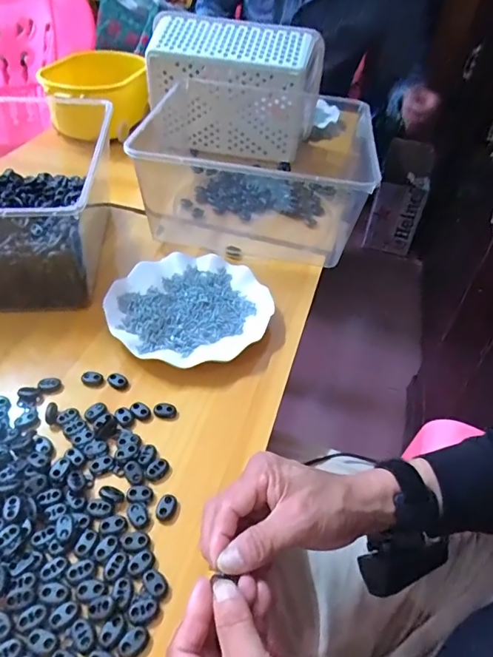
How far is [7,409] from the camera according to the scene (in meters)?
0.436

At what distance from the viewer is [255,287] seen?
0.557 meters

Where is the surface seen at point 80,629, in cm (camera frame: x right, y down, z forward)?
(-11.4, 20.7, 31.3)

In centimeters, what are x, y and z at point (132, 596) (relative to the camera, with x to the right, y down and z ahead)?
(-8.3, 19.4, 33.0)

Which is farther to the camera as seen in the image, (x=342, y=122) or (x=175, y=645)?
(x=342, y=122)

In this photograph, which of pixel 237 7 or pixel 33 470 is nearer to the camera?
pixel 33 470

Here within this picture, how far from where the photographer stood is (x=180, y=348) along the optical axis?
48.7cm

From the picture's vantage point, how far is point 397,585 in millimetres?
350

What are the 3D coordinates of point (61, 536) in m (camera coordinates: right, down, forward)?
(-0.142, 0.159, 0.349)

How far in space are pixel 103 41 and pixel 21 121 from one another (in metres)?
0.485

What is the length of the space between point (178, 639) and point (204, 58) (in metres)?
0.765

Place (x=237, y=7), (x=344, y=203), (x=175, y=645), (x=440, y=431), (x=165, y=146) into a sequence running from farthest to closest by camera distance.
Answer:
(x=237, y=7), (x=165, y=146), (x=344, y=203), (x=440, y=431), (x=175, y=645)

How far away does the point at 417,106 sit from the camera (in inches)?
40.08

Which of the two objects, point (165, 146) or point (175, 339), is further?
point (165, 146)

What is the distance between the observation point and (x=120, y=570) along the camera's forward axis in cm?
34.2

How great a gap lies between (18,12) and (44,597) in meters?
1.223

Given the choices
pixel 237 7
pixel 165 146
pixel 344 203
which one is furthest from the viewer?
pixel 237 7

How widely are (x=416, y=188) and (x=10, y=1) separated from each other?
3.929ft

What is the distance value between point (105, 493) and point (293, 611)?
0.227 metres

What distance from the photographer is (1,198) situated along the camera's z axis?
574 millimetres

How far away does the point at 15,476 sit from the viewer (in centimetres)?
38.2

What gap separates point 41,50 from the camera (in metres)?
1.124

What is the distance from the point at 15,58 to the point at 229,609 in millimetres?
1295
